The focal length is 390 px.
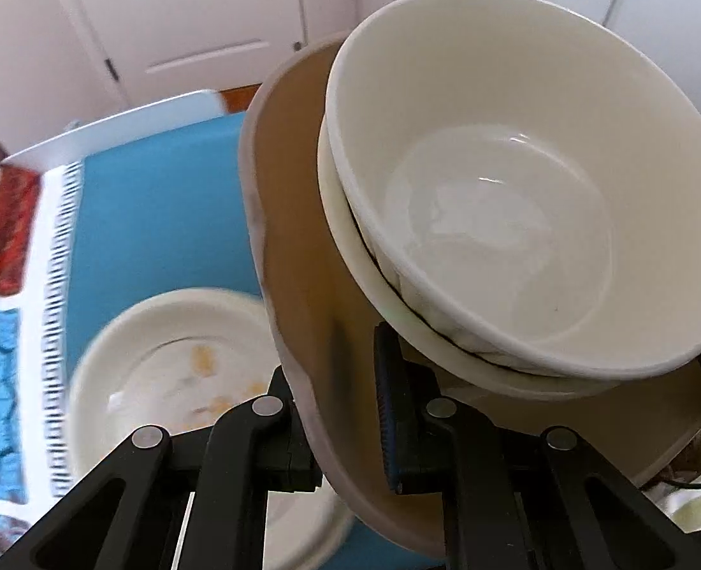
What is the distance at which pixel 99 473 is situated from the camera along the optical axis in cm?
5.3

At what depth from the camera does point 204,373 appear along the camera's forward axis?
0.219 metres

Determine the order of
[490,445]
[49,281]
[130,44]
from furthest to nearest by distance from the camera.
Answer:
[130,44] → [49,281] → [490,445]

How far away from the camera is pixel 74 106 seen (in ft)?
2.839

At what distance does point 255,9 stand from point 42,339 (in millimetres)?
1128

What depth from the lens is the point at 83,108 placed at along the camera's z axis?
0.907m

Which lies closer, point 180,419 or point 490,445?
point 490,445

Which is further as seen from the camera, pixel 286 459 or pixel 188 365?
pixel 188 365

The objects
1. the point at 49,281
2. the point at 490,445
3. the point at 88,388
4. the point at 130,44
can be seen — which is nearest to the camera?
the point at 490,445

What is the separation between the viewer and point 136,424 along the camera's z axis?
205mm

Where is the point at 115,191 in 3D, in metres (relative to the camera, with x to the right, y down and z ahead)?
(-0.207, -0.076, 0.291)

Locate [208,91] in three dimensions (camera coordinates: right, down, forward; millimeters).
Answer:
(-124, -162, 289)

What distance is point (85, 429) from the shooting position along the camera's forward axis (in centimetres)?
19.3

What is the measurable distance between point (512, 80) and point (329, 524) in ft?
0.703

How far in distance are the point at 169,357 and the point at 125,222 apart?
0.130 m

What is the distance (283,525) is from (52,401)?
20.0 cm

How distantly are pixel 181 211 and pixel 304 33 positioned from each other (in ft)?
3.615

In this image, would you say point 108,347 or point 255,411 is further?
point 108,347

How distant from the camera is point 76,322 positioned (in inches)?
9.83

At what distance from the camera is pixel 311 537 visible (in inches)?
6.72

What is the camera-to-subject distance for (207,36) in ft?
3.239

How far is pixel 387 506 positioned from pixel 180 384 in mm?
187

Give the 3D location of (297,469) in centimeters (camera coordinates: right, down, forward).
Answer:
(-0.9, 3.3, 6.4)
